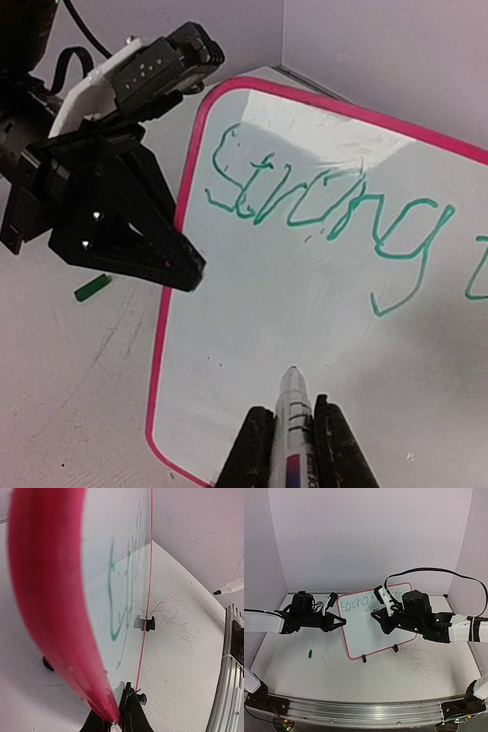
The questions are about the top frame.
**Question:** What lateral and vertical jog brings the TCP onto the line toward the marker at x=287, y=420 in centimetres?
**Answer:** left 0.3 centimeters, up 0.9 centimeters

